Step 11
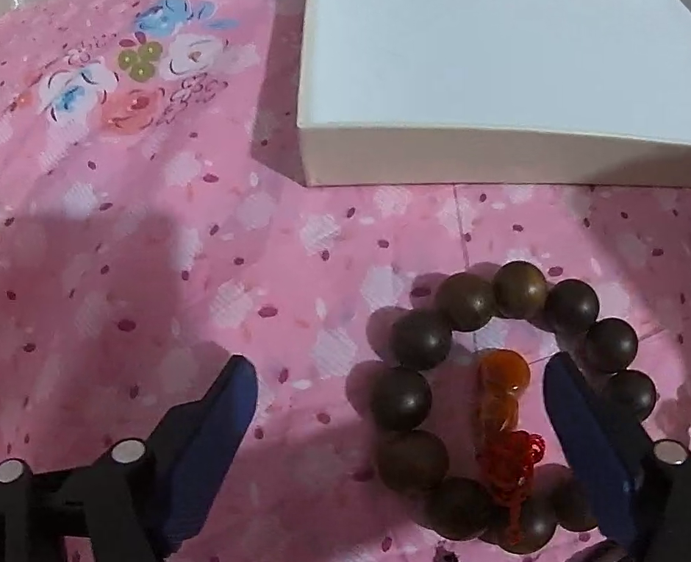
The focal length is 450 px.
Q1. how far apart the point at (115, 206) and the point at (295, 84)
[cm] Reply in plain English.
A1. ~10 cm

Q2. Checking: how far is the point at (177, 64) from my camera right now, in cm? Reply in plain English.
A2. 20 cm.

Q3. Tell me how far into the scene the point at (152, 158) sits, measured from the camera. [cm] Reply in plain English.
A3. Around 18 cm.

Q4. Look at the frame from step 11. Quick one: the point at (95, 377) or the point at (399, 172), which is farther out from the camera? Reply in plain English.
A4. The point at (399, 172) is the farther one.

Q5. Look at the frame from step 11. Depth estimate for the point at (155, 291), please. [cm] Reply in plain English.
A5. I'd say 15 cm.

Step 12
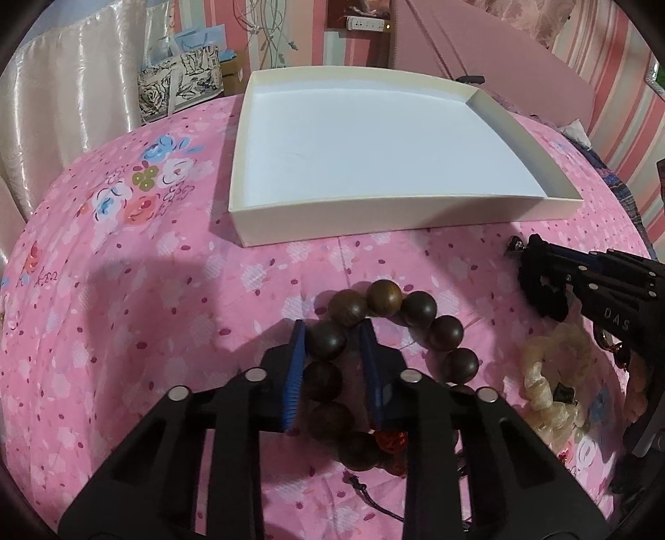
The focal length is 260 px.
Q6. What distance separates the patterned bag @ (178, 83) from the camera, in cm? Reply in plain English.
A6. It's roughly 40 cm from the lens.

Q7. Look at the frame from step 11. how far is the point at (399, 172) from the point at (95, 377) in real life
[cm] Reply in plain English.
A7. Roughly 13 cm.

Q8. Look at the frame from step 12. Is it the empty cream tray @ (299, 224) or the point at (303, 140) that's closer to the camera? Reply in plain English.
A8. Closer: the empty cream tray @ (299, 224)

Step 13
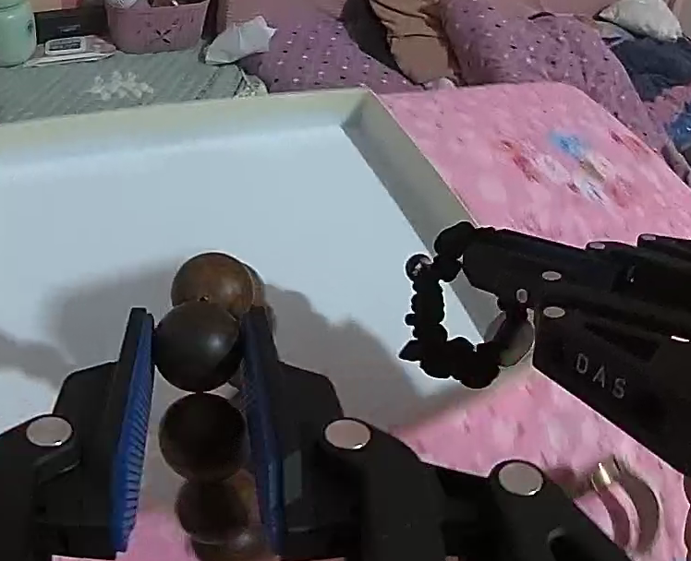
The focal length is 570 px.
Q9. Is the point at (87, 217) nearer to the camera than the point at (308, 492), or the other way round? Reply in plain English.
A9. Going with the point at (308, 492).

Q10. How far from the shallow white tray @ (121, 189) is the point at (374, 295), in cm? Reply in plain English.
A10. Best guess: 17 cm.

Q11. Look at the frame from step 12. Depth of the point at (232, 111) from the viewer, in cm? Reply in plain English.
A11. It's roughly 23 cm from the lens.

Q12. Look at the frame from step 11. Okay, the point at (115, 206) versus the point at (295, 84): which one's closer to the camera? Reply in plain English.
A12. The point at (115, 206), I think.

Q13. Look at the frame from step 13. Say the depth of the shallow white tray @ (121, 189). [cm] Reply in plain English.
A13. Looks like 33 cm.

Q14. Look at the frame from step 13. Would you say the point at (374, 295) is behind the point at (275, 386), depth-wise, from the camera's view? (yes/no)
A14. yes

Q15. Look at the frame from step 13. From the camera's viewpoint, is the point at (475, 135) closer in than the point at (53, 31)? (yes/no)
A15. yes

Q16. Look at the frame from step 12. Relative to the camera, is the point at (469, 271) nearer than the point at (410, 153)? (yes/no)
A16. yes

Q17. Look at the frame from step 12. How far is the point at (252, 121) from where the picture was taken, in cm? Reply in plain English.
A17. I'd estimate 22 cm.

